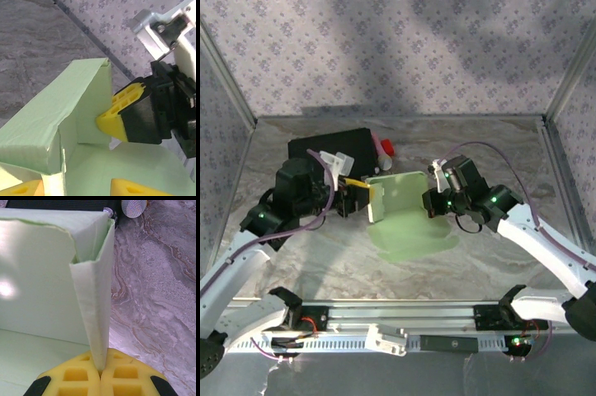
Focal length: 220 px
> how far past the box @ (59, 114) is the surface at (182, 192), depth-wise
12.3 centimeters
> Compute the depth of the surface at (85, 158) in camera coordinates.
24.7 centimeters
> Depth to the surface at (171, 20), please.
18.8 centimeters
